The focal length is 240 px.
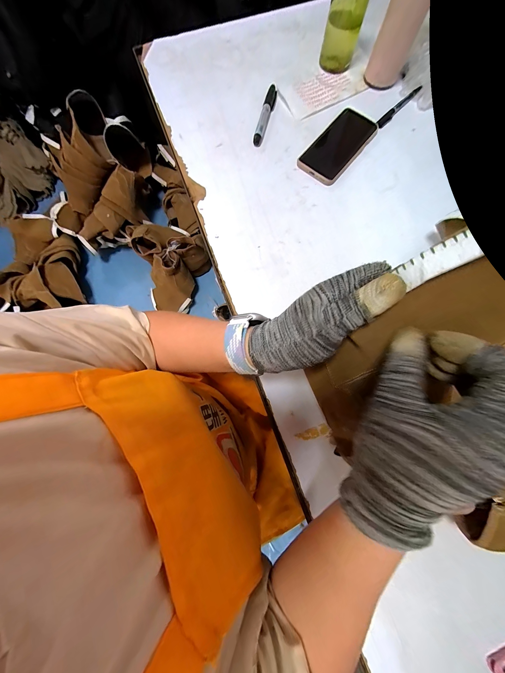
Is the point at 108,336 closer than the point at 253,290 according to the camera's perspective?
Yes

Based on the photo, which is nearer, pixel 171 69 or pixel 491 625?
pixel 491 625

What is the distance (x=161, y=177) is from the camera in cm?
127.8

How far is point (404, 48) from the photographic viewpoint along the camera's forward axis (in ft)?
1.427

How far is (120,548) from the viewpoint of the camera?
0.145 meters

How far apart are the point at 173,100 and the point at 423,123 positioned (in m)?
0.500

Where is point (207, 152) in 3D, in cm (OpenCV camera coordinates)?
(-8.5, -34.7, 44.5)

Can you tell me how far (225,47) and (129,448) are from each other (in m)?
0.795

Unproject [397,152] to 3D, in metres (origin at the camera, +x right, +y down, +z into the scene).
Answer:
(0.276, -0.351, 0.451)

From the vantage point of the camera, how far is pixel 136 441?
18.7 centimetres

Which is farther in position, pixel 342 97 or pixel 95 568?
pixel 342 97

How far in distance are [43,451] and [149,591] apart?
10.8 centimetres

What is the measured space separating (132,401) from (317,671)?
265mm

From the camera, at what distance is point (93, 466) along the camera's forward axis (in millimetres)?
159

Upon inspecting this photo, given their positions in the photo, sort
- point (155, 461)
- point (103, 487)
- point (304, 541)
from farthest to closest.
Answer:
point (304, 541), point (155, 461), point (103, 487)

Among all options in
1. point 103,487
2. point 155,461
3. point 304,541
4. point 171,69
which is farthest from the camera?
point 171,69

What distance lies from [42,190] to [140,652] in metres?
1.889

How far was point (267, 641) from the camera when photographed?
18.7cm

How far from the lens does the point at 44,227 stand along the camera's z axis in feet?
3.738

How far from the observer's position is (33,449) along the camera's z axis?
0.141 meters

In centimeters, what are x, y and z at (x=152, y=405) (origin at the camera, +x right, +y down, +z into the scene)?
(-9.5, 6.5, 22.3)

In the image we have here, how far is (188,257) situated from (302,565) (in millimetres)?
1078

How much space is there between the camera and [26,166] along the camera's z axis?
120.9 cm
